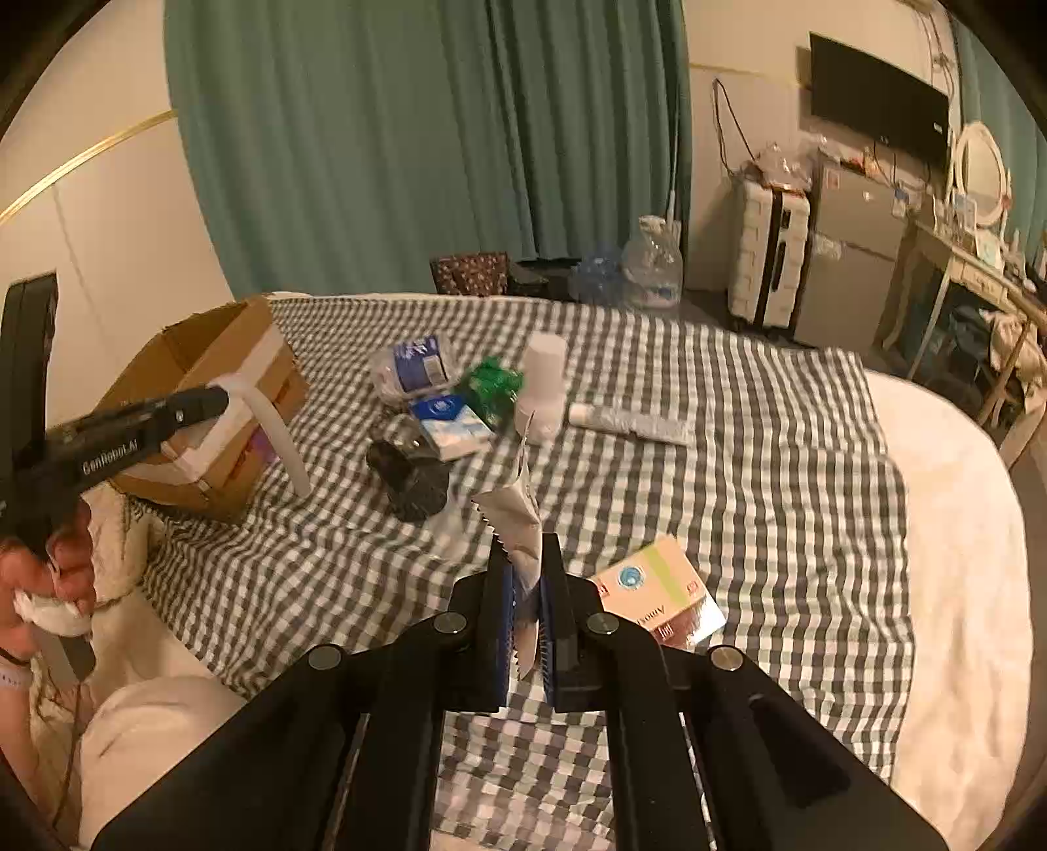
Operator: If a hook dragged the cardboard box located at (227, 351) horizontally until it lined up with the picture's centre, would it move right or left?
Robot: right
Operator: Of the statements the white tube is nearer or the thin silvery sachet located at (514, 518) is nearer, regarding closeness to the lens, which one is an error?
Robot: the white tube is nearer
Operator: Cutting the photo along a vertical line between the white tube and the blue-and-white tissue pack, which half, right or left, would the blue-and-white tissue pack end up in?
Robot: left
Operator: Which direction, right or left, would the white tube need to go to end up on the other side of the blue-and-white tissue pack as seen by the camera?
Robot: left
